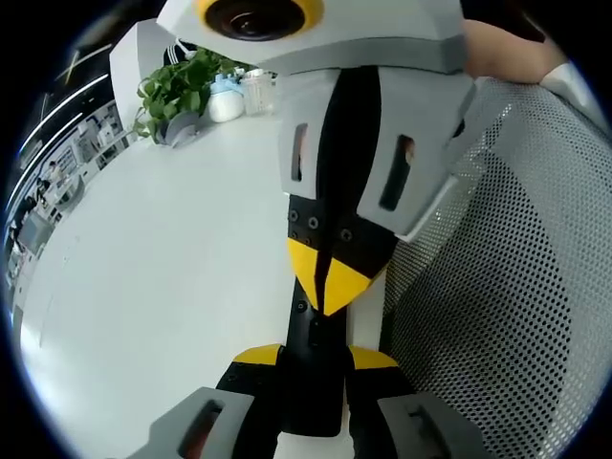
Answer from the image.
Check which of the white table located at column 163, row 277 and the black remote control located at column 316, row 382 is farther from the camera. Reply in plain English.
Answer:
Farther: the white table
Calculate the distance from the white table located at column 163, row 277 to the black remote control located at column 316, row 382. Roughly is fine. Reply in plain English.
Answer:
My estimate is 20 cm.
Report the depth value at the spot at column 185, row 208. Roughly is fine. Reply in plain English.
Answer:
About 25 cm from the camera.
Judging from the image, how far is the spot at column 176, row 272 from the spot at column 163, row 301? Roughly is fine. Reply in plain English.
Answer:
The distance is about 4 cm.
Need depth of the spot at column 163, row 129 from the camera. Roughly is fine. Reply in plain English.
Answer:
Around 43 cm.
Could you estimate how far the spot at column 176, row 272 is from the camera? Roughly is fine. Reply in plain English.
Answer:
Looks like 18 cm.
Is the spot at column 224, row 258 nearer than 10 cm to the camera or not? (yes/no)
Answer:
no
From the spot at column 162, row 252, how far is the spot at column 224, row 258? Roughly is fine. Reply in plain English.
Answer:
Somewhere around 10 cm.
